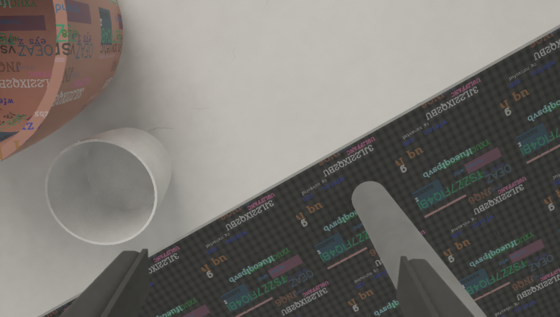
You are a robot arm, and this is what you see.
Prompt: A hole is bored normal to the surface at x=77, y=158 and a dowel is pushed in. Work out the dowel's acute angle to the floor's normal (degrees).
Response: 86

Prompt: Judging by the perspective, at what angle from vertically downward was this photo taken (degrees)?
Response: 14

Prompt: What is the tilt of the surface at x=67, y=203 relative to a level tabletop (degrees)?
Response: 88

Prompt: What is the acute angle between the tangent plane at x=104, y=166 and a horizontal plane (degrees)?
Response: 0

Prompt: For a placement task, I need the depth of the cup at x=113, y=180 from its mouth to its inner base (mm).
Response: 36

